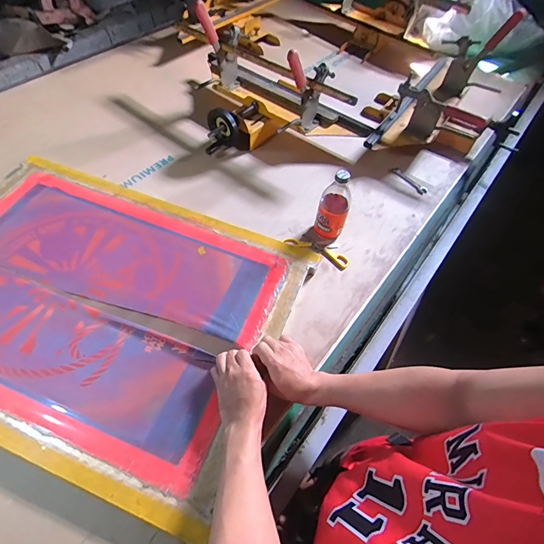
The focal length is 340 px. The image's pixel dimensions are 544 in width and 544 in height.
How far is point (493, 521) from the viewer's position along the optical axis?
0.243 m

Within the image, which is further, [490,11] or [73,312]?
[490,11]

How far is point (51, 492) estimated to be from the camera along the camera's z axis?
19.41 inches

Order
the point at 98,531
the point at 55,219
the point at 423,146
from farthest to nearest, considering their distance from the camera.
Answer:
the point at 423,146, the point at 55,219, the point at 98,531

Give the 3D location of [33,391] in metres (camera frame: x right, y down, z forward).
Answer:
(-0.387, 0.194, 0.554)

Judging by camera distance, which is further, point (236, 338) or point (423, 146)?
point (423, 146)

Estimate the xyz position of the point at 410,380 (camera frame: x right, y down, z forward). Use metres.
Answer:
(0.193, 0.151, 0.476)

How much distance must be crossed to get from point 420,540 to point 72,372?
0.547 metres

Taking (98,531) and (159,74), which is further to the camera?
(159,74)

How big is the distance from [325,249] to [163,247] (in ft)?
1.164

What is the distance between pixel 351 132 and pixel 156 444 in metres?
0.856

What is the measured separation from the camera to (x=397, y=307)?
30.01 inches

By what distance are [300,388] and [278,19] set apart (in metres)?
1.492

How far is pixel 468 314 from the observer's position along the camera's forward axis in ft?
6.046

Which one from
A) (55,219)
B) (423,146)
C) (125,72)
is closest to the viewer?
(55,219)

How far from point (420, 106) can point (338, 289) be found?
56.3cm

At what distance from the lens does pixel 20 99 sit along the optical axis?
1.010 m

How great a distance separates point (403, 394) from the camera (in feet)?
1.571

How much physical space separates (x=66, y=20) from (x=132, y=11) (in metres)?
0.333

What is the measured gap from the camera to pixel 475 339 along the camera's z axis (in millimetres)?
1817

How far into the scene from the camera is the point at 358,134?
932 mm

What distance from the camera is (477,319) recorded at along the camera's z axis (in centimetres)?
183.2

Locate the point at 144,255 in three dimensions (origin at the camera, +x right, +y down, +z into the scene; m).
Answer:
(-0.264, -0.035, 0.706)
